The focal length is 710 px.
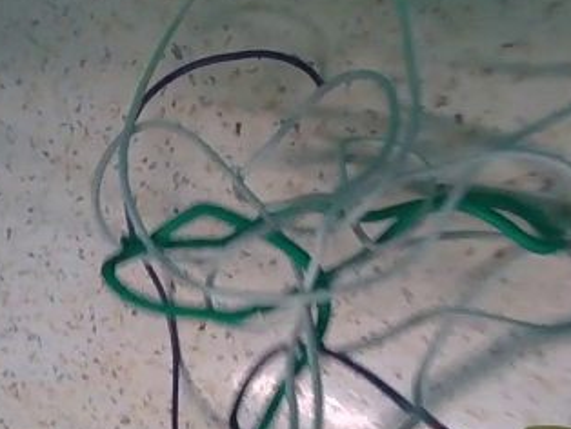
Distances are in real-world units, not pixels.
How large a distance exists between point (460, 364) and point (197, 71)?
0.339ft

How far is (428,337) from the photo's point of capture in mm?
176

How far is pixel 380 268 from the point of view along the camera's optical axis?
7.05 inches

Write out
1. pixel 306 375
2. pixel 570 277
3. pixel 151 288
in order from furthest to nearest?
pixel 151 288, pixel 306 375, pixel 570 277

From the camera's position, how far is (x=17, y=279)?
0.247 m

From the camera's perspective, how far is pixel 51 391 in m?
0.245

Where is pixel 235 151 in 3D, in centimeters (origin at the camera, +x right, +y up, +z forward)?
(-1.4, 1.7, 19.5)

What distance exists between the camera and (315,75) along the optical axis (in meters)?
0.180

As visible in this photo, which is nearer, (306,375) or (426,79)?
(426,79)

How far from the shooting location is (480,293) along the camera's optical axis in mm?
168

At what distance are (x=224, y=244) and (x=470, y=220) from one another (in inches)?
2.72

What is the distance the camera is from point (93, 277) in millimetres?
228

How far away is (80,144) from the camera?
8.75 inches

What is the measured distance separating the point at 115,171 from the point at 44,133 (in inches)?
1.29

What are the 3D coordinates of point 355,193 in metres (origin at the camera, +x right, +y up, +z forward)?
(0.017, 0.005, 0.179)

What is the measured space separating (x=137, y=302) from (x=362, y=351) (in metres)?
0.075

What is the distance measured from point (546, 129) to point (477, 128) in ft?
0.048

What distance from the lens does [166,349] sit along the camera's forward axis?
0.217 metres

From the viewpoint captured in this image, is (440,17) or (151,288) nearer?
(440,17)

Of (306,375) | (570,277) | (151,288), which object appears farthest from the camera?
(151,288)

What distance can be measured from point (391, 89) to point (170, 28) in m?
0.069

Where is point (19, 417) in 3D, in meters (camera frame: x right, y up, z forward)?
(-0.098, -0.074, 0.256)

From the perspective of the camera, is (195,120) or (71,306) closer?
(195,120)
